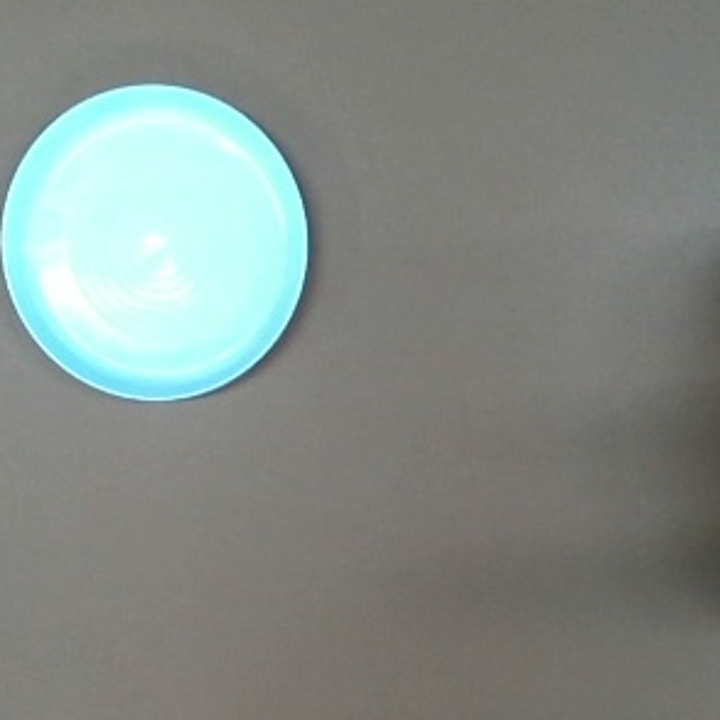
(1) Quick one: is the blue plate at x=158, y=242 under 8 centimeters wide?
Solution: No
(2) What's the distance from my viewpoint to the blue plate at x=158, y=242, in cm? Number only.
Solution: 58.3
